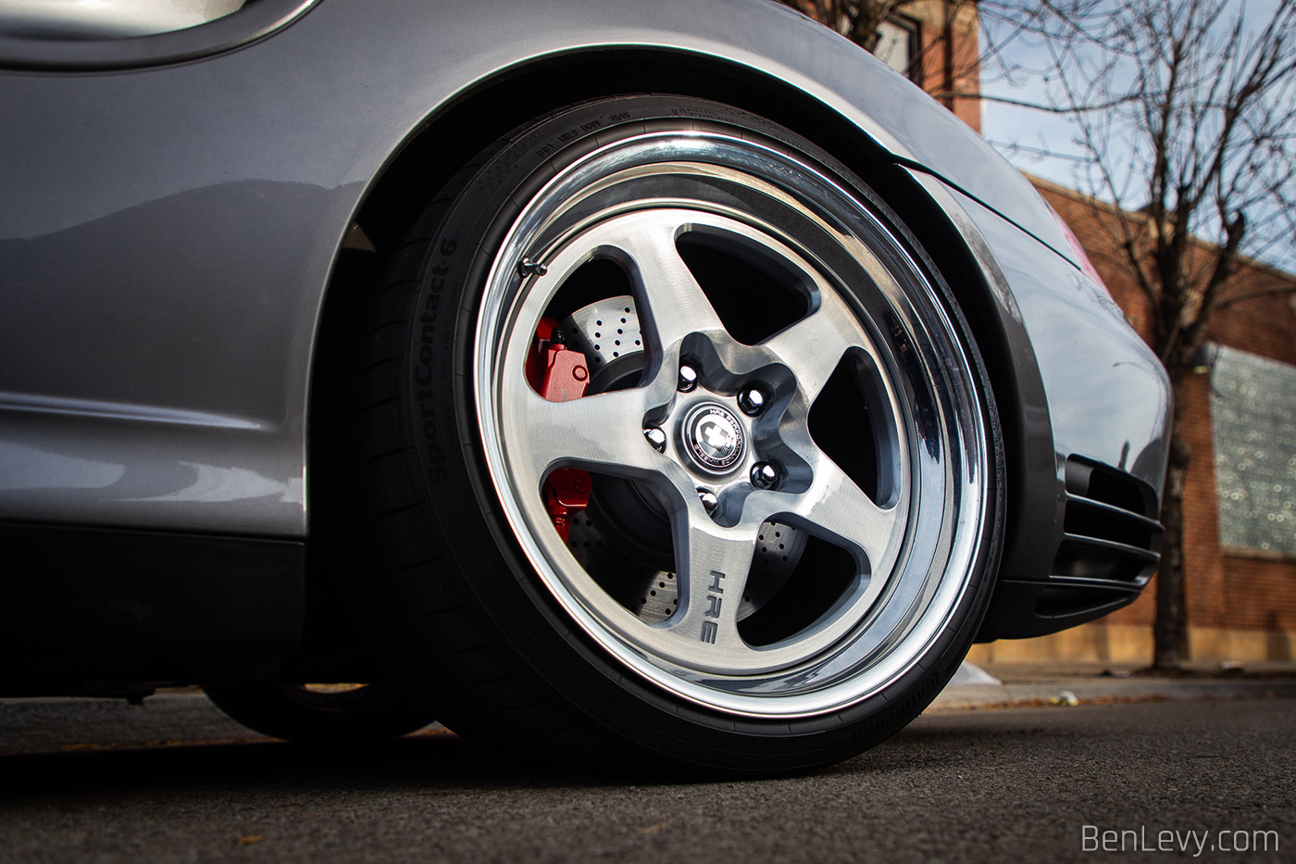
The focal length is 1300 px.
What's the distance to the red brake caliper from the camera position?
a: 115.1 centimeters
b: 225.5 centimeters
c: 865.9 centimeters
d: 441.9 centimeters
a
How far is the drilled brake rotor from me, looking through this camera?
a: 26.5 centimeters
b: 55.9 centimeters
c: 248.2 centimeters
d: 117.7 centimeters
d
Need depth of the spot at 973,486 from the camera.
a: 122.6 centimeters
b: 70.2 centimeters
a
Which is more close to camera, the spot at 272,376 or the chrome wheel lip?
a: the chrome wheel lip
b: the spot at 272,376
b
